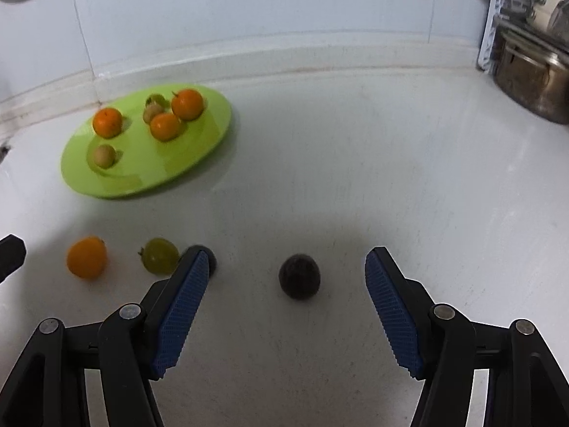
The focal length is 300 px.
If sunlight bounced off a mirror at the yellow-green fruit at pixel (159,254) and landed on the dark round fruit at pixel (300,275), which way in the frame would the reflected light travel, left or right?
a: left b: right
b
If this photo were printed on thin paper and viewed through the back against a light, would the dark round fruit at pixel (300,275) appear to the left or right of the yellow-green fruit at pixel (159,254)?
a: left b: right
a
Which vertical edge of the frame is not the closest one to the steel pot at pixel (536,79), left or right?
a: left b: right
a
